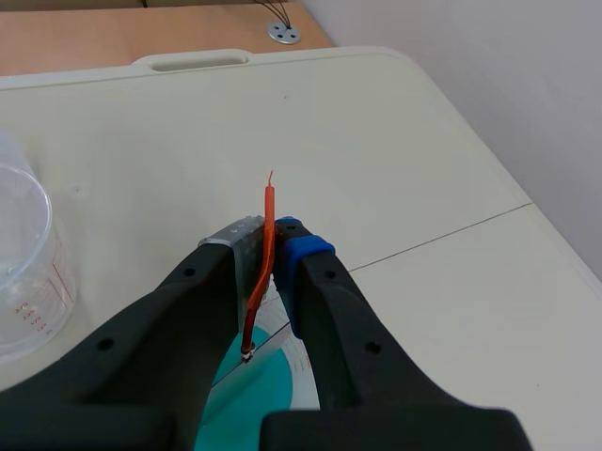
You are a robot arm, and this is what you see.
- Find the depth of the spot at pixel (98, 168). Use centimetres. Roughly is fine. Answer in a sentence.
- From the lens, the spot at pixel (98, 168) is about 30 centimetres away.
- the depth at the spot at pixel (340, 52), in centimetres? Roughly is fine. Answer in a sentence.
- The estimated depth of the spot at pixel (340, 52) from the camera is 45 centimetres.
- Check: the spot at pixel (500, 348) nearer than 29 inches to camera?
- Yes
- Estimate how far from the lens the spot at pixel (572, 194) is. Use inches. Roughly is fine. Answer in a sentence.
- The spot at pixel (572, 194) has a depth from the camera of 19 inches.
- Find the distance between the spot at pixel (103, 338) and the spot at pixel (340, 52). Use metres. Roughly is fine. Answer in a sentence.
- The spot at pixel (103, 338) and the spot at pixel (340, 52) are 0.46 metres apart.
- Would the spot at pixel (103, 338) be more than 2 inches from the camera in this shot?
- Yes
